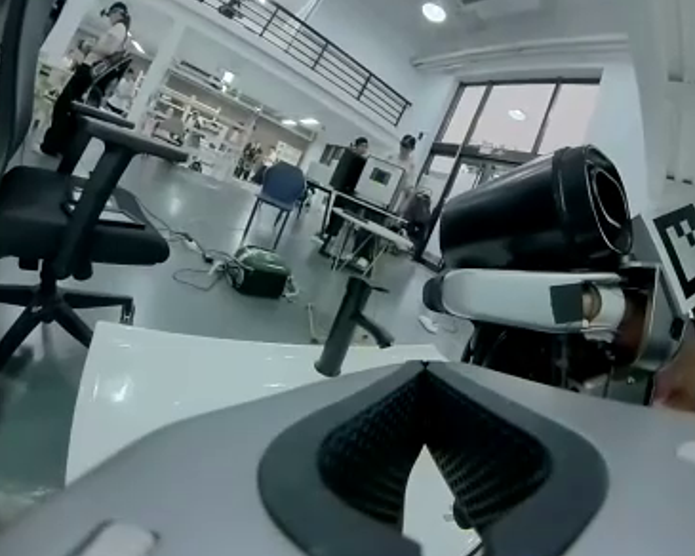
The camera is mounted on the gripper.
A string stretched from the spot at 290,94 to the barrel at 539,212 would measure 6.19 m.
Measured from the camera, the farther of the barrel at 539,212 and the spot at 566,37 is the spot at 566,37.
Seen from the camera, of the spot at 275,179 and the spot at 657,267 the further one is the spot at 275,179.
